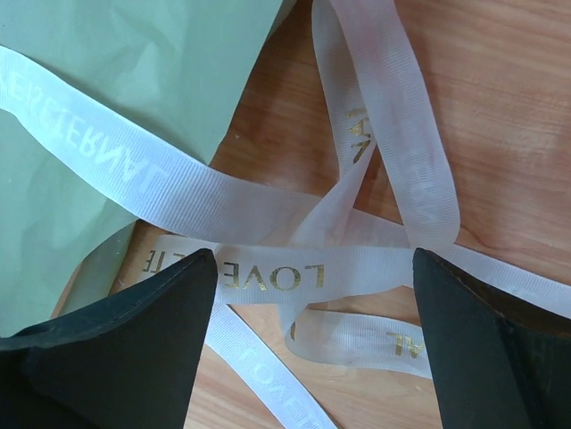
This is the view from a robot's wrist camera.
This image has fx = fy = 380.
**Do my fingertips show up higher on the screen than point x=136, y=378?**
yes

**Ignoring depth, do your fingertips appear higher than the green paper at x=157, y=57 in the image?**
no

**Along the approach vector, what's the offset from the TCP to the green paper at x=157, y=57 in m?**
0.034 metres

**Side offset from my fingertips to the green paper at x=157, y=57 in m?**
left by 0.045 metres

